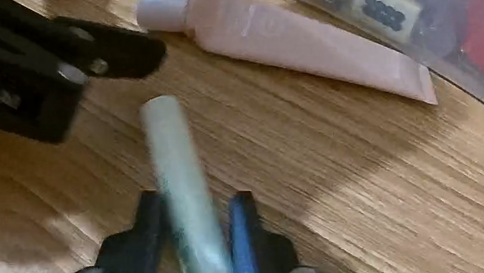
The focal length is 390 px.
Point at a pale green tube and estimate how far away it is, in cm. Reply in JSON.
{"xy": [199, 245], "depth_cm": 10.4}
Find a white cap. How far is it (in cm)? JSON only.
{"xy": [161, 9], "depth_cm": 17.4}
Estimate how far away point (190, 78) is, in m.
0.169
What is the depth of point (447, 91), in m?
0.157
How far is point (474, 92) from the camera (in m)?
0.152
